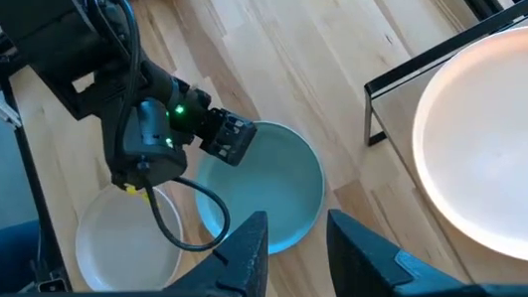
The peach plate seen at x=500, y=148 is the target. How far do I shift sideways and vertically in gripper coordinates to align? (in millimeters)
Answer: 186 mm right, 23 mm down
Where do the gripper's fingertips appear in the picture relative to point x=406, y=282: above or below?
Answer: above
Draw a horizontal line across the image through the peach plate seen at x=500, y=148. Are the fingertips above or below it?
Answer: below
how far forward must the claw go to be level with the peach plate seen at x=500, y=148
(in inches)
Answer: 6.5 in
